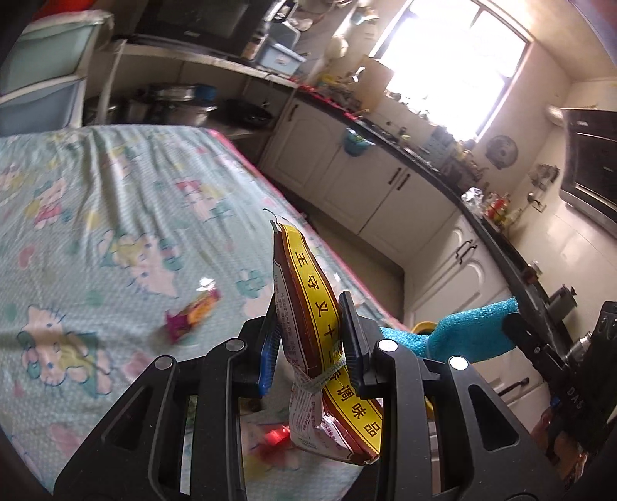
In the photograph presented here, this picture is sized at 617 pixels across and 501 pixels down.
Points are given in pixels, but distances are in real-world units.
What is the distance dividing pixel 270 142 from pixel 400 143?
932 millimetres

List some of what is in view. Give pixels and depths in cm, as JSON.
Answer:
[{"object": "yellow-striped packet", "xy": [319, 339], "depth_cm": 9.0}, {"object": "bed", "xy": [115, 215], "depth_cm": 24.9}]

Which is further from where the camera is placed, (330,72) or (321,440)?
(330,72)

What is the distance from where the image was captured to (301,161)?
149.7 centimetres

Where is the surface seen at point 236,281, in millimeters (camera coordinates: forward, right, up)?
(291, -91, -46)

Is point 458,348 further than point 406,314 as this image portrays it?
No

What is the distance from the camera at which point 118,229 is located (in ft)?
0.784

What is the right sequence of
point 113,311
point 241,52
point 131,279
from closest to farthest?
1. point 113,311
2. point 131,279
3. point 241,52

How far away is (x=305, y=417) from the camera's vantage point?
0.083 metres

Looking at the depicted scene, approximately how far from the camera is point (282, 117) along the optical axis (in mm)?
1373

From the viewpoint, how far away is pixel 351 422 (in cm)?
8.1

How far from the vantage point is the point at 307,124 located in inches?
53.68

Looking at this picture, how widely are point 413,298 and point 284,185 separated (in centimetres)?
112.1

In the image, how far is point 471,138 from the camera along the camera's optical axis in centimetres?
148.1

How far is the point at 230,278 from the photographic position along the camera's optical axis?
28.9cm

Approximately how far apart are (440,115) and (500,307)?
2.015m

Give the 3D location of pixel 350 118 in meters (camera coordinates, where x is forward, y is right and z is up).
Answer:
(1.253, 0.251, 0.755)

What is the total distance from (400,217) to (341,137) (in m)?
0.627
